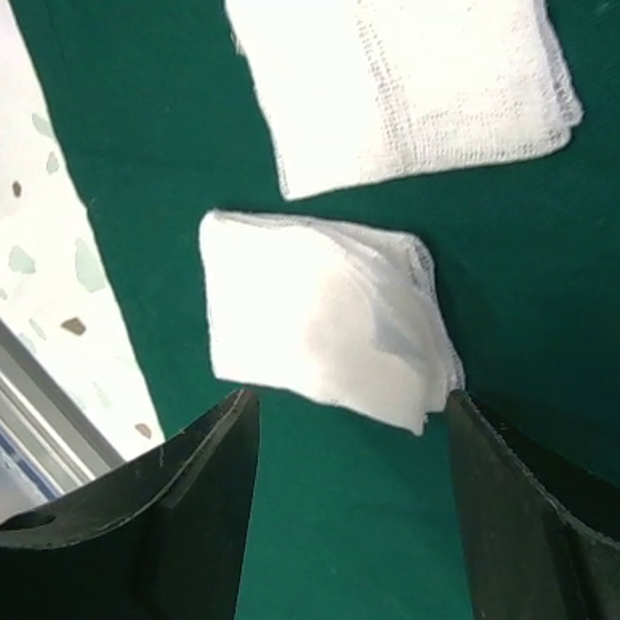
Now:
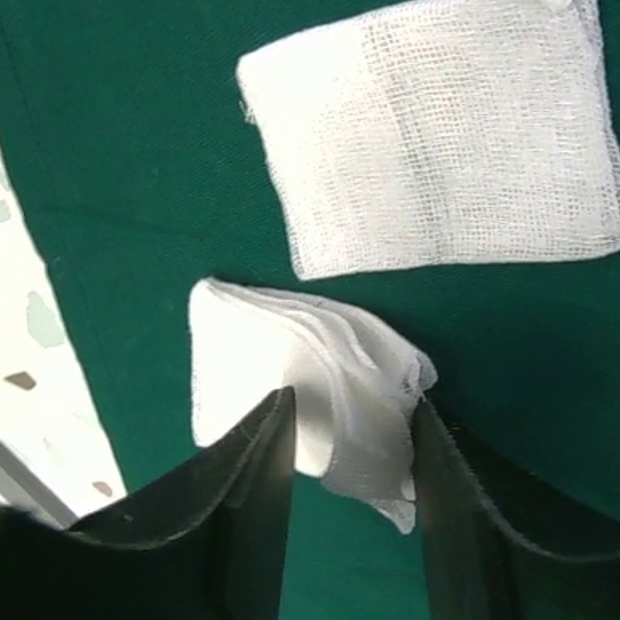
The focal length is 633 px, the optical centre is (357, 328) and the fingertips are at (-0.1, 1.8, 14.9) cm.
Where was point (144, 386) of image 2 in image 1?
[170, 322]
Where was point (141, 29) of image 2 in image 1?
out of view
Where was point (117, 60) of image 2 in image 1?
[131, 6]
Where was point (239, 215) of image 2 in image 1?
[236, 145]
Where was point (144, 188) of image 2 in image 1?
[159, 126]
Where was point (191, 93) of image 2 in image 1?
[190, 30]
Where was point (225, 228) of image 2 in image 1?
[225, 158]
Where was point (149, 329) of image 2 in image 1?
[171, 263]
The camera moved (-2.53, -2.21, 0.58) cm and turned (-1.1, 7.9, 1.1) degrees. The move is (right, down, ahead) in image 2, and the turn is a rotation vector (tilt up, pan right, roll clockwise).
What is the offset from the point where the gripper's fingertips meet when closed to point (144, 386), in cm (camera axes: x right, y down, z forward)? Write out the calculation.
Same point in image 1: (170, 322)
Lens distortion: small
Corrected for the turn = (170, 322) rotated by (1.1, -7.9, -1.1) degrees = (70, 314)
Shift in x = 70 - 144 = -74 px
Pixels from centre = 70 - 357 = -287 px
Depth = (focal length * move right - pixels from centre * move ahead) / shift = (633 * (-2.53) - (-287) * 0.58) / (-74) = (-1601.49 - (-166.46)) / (-74) = -1435.03 / (-74) = 19.4 cm
Right of the camera = (x - centre x) * depth / focal length = (144 - 357) * 19.4 / 633 = -6.5 cm
Down from the camera = (y - centre y) * depth / focal length = (386 - 328) * 19.4 / 633 = 1.8 cm
Offset = (right, down, depth) - fingertips = (-6.5, 1.8, 19.4) - (-0.1, 1.8, 14.9) = (-6.4, 0.0, 4.5) cm
If I closed now, would that point be between the fingertips? no
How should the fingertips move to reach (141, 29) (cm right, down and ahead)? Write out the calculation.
Same point in image 1: out of view, so can't triangulate
Estimated depth: about 13.2 cm
Right of the camera = (x - centre x) * depth / focal length = (141 - 357) * 13.2 / 633 = -4.5 cm
Down from the camera = (y - centre y) * depth / focal length = (29 - 328) * 13.2 / 633 = -6.2 cm
Offset = (right, down, depth) - fingertips = (-4.5, -6.2, 13.2) - (-0.1, 1.8, 14.9) = (-4.4, -8.0, -1.7) cm
If I closed now, would that point be between the fingertips? no
